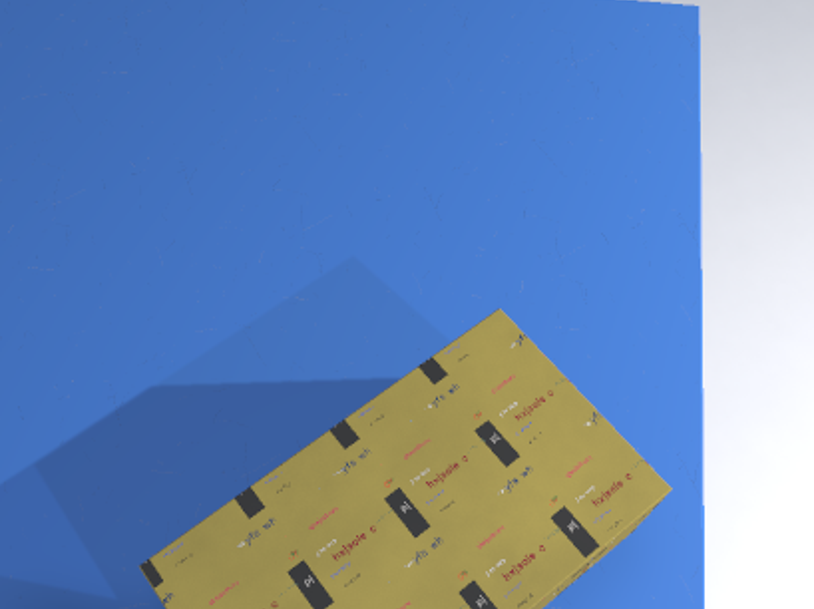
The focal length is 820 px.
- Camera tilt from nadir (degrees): 30
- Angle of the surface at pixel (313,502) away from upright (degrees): 90
